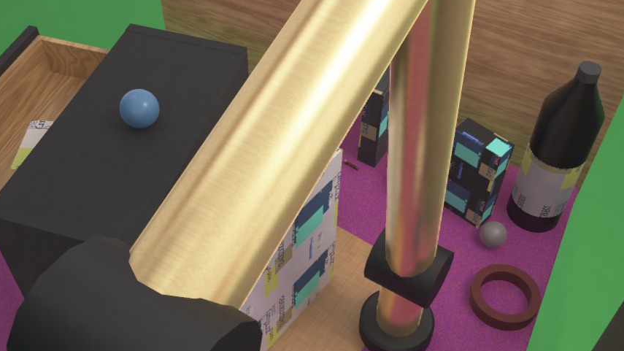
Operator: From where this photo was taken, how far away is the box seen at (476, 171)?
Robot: The box seen at (476, 171) sits about 110.7 cm away.
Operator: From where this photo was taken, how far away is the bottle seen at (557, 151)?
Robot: The bottle seen at (557, 151) sits about 104.2 cm away.
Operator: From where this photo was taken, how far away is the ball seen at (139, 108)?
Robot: The ball seen at (139, 108) sits about 76.6 cm away.
